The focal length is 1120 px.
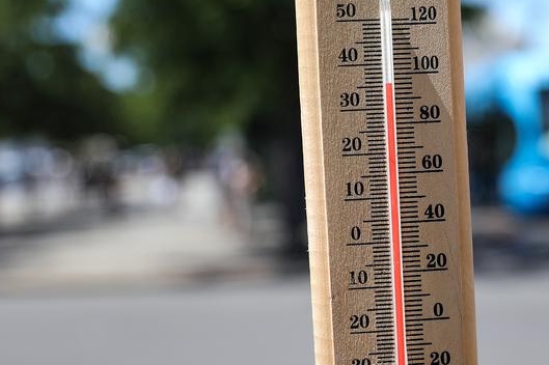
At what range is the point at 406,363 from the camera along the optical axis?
54.3 inches

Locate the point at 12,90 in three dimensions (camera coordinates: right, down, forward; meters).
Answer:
(-8.75, -3.10, 38.70)

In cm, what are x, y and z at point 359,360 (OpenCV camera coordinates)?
(11, 22, 139)

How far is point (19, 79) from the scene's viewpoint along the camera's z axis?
38547mm

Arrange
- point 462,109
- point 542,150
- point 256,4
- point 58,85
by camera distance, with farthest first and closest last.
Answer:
1. point 58,85
2. point 542,150
3. point 256,4
4. point 462,109

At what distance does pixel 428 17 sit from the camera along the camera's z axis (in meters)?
1.37

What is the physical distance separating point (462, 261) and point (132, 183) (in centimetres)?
7249

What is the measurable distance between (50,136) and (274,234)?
34159 millimetres

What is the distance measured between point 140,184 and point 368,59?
69.8 m

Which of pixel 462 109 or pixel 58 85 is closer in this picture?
pixel 462 109

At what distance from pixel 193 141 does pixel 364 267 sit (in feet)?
235

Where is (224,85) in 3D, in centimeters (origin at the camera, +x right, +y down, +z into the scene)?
(-76, -151, 1753)

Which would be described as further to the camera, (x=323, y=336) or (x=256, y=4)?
(x=256, y=4)

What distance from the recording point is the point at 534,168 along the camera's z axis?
2188 centimetres

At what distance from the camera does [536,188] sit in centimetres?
2203

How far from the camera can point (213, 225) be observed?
28.4 meters

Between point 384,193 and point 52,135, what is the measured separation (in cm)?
5446

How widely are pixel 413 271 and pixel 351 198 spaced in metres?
0.12

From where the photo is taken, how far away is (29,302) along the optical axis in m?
14.5

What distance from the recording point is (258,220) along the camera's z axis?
92.7ft

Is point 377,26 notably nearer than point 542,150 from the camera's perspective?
Yes

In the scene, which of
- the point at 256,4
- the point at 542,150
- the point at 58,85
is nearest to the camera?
the point at 256,4

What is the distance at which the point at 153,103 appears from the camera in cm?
2117
